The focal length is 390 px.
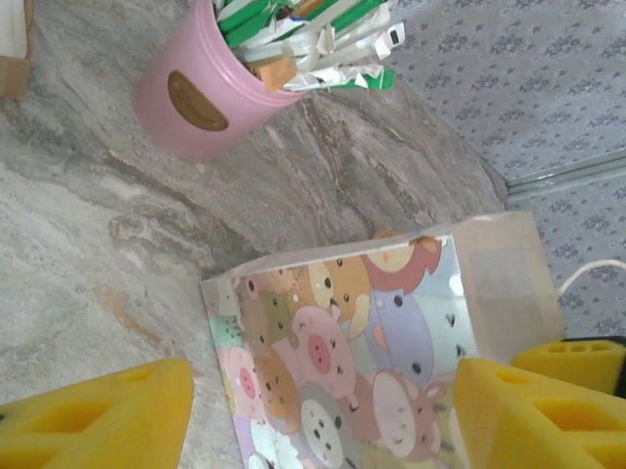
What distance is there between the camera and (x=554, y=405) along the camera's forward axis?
0.227 ft

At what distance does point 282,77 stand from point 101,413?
202 mm

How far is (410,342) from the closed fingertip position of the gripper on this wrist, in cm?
11.5

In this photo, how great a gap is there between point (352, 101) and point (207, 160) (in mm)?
283

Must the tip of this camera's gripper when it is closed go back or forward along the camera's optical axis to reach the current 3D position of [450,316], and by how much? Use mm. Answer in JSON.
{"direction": "forward", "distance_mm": 85}

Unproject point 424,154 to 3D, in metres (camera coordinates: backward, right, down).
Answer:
(-0.710, 0.199, -0.149)

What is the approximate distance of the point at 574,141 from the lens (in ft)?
2.707

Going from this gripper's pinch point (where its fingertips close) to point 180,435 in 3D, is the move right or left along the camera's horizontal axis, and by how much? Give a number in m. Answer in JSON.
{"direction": "left", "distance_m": 0.033}

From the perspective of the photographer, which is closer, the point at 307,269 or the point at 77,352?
the point at 307,269

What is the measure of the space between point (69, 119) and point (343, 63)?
23.5 centimetres

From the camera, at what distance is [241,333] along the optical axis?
33.0cm

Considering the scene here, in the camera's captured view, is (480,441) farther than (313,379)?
No

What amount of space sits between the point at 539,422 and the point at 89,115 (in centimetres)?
38.5

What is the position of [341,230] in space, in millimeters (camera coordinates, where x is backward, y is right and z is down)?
(-523, 33, -7)

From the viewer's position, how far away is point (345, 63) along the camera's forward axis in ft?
0.969

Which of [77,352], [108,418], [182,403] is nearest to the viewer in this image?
[108,418]

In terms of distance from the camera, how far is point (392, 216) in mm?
608

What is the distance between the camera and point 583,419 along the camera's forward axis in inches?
2.71

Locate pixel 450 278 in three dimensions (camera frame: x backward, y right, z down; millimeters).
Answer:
(-176, 61, 20)

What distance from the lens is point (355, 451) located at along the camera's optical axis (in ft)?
0.799

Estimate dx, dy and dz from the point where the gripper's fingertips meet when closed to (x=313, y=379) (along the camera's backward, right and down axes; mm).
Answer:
(-172, -4, 65)

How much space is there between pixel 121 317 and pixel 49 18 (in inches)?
10.38

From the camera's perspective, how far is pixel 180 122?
329mm

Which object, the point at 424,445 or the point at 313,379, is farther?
the point at 313,379

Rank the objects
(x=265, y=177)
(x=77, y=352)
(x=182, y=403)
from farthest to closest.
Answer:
(x=265, y=177) → (x=77, y=352) → (x=182, y=403)

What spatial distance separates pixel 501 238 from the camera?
0.704 feet

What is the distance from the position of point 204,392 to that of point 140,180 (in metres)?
0.207
